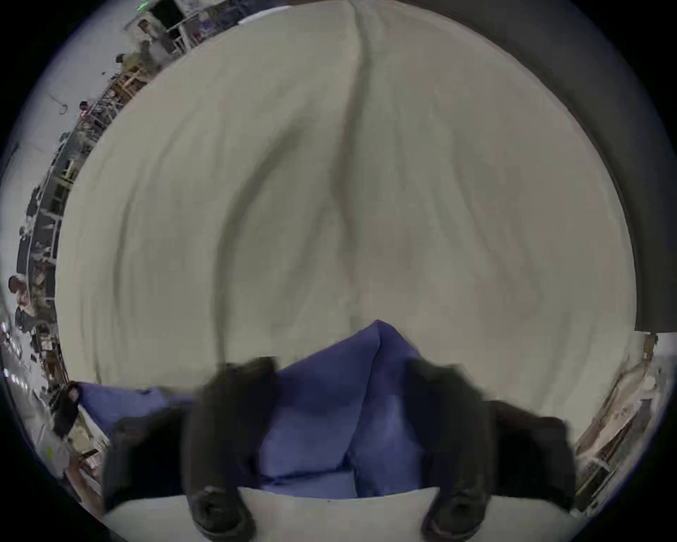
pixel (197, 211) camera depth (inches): 6
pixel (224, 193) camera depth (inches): 6
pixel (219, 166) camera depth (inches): 6
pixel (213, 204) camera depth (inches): 6
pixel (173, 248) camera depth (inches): 6
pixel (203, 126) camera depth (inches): 6
